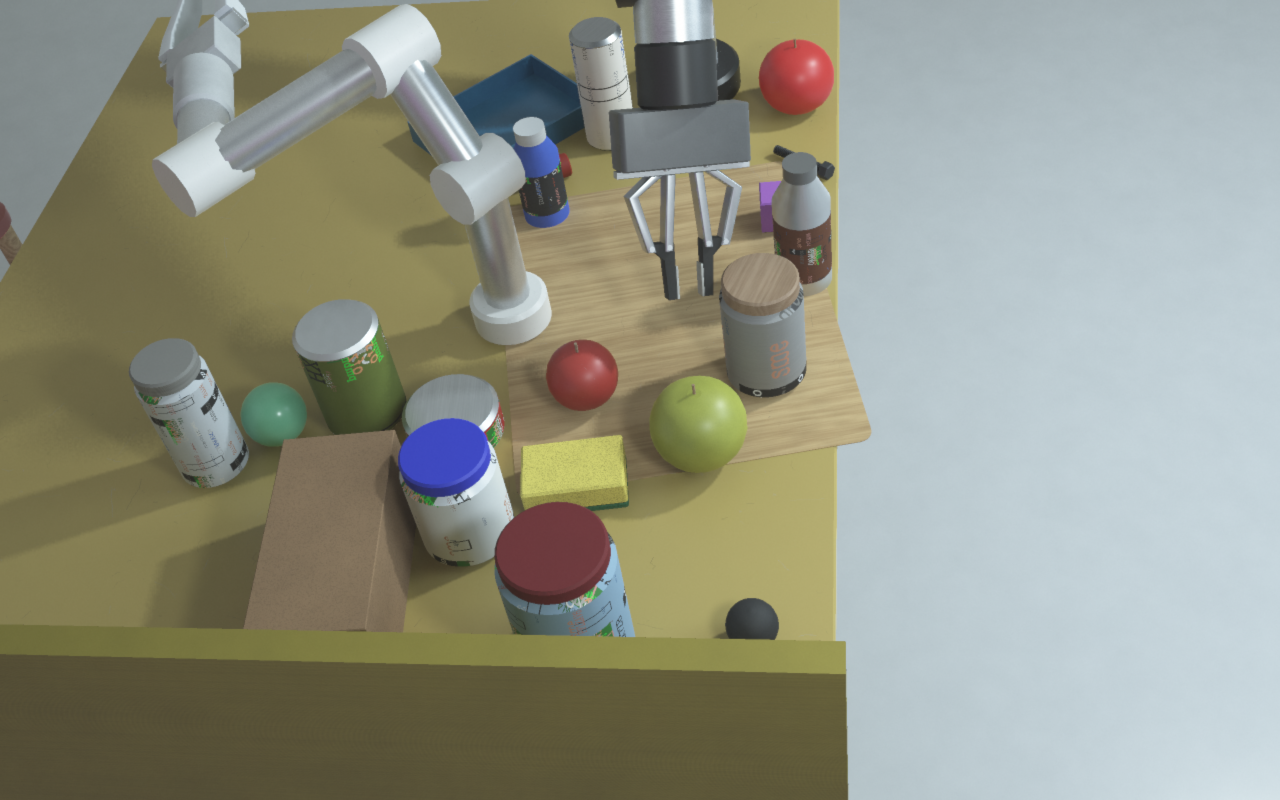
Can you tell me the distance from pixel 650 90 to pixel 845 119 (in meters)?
1.49

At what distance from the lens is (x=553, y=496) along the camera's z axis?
113.0cm

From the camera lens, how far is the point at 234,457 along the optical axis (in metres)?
1.21

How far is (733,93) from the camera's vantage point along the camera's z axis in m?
1.50

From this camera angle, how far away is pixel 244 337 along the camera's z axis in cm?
134.4

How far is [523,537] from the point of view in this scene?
967 mm

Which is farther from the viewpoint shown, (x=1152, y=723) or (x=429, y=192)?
(x=1152, y=723)

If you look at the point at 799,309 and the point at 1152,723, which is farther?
the point at 1152,723

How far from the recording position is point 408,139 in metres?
1.53

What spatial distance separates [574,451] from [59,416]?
1.674ft

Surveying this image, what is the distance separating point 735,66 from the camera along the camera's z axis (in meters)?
1.50

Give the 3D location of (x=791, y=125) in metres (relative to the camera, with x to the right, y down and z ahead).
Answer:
(0.160, -0.290, 1.469)

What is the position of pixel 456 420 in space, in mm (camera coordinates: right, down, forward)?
(-144, 16, 1092)

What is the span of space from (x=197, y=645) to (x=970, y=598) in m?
1.24

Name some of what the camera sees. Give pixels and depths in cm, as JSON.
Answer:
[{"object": "can", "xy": [349, 367], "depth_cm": 116.3}, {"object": "sponge", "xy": [576, 473], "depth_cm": 113.7}]

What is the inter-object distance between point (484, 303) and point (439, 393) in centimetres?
11.4

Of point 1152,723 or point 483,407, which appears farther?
point 1152,723

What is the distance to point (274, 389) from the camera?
1211mm
